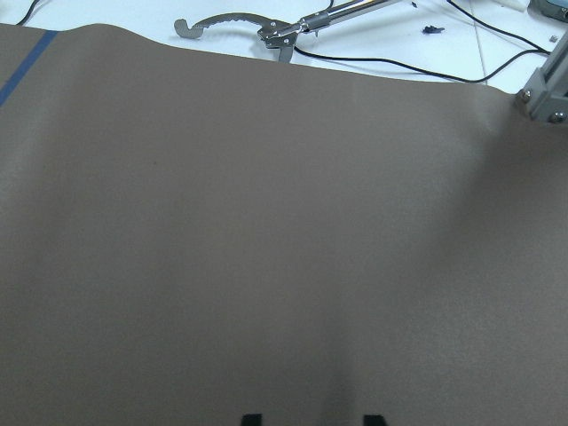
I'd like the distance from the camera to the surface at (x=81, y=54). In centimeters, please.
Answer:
32.0 cm
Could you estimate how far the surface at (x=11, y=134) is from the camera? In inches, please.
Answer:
10.7 in
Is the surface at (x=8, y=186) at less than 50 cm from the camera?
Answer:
Yes
